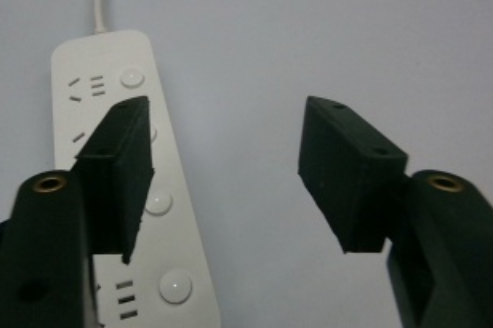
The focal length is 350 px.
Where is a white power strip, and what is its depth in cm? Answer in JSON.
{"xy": [154, 293], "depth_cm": 15.5}
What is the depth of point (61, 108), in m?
0.211
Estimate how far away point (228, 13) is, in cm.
30.2
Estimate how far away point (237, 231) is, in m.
0.204
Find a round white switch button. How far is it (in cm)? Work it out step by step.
Position in the image: (176, 280)
Edge pixels: (160, 286), (191, 286)
Apparent size = 191 - 160 = 31 px
Real size: about 1.4 cm
Depth = focal length * real size / apparent size = 350 * 1.4 / 31 = 15.8 cm
